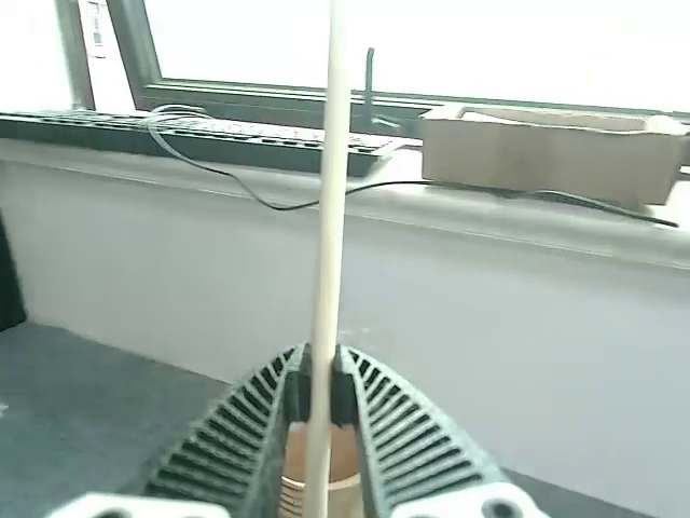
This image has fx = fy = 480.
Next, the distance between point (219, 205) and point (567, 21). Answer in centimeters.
Roughly 46.7 centimetres in a straight line.
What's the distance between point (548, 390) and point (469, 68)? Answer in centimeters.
Best guess: 42.8 centimetres.
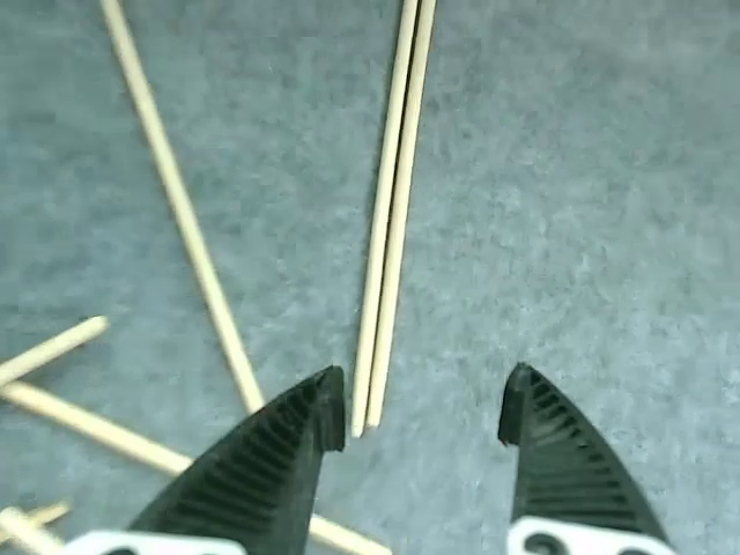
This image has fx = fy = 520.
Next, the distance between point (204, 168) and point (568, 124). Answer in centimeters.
Roughly 14.9 centimetres in a straight line.
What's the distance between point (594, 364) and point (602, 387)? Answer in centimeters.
Best guess: 1.0 centimetres.
